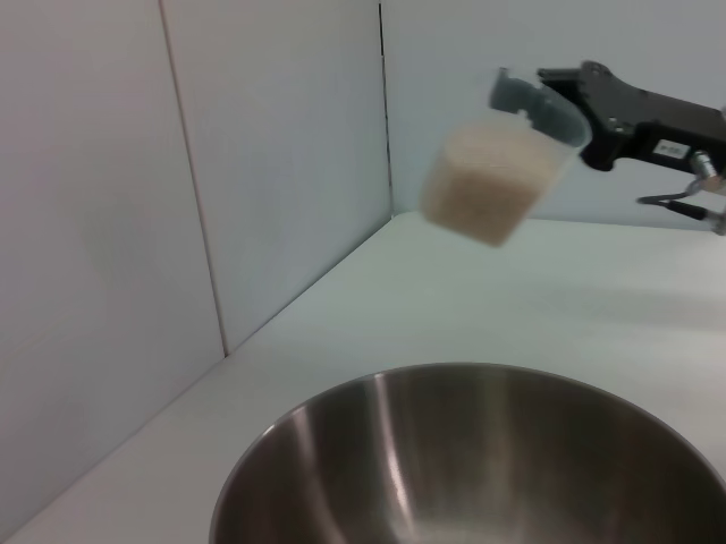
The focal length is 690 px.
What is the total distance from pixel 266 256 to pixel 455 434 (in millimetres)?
308

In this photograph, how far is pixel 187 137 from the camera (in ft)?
1.716

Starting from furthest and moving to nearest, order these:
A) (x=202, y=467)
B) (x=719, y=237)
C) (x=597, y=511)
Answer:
1. (x=719, y=237)
2. (x=202, y=467)
3. (x=597, y=511)

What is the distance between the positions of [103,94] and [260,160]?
18.7 centimetres

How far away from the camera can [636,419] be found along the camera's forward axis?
0.337m

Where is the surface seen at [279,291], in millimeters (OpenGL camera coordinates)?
(-74, -16, -670)

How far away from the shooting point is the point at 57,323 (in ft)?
1.428

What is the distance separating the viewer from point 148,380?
0.517 m

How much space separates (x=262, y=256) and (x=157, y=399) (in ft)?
0.549

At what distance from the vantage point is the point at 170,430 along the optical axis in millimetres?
513

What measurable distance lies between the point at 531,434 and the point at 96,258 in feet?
0.962

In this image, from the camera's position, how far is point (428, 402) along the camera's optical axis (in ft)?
1.275

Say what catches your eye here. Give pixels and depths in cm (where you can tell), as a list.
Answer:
- cup (494,181)
- bowl (477,465): 38.6 cm

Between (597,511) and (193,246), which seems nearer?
(597,511)

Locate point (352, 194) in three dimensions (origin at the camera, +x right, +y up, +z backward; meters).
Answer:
(-0.004, 0.093, -0.797)

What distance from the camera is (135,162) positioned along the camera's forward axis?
0.477 metres

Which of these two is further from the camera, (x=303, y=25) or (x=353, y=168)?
(x=353, y=168)

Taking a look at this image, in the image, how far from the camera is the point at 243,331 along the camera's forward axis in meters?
0.623
